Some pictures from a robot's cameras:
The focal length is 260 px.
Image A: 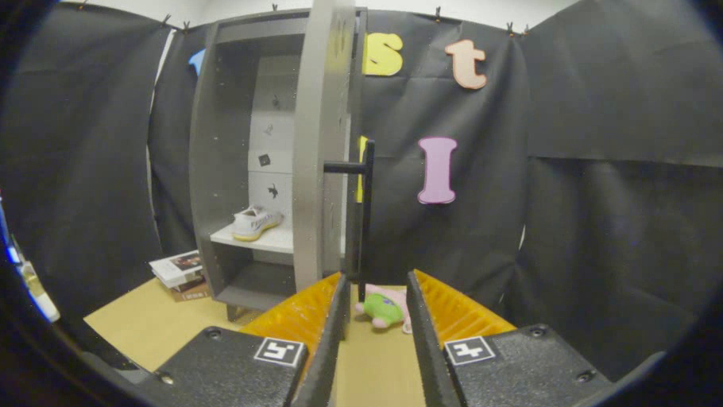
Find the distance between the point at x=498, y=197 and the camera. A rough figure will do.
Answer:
98 centimetres
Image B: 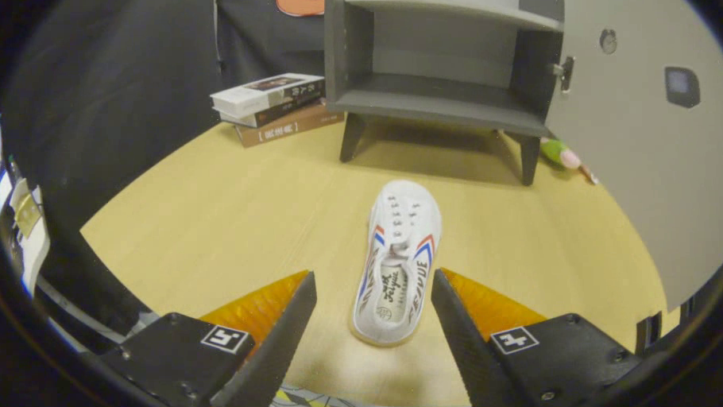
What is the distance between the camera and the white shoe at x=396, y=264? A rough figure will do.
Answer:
23 centimetres
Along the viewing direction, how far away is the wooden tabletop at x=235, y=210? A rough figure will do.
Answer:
35 centimetres
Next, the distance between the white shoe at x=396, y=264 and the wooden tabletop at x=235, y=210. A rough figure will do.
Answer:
25 centimetres
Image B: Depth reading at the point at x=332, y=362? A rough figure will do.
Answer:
18 centimetres
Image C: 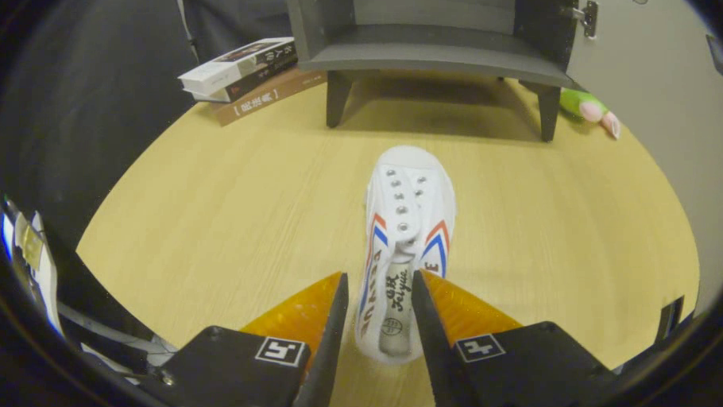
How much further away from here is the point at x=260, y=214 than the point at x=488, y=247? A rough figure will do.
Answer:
6 centimetres
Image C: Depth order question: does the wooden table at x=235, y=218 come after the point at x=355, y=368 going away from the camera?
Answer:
yes
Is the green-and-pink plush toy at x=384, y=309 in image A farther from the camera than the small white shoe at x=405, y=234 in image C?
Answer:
yes
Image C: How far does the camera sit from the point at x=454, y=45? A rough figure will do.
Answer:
28 centimetres
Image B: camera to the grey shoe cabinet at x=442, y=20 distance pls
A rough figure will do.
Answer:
43 centimetres
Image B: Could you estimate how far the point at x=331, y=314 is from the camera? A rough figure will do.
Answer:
23 centimetres
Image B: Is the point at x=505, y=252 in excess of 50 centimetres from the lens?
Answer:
no
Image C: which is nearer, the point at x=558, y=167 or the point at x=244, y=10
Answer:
the point at x=558, y=167
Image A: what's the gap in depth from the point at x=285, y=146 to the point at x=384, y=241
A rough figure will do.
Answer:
25 centimetres
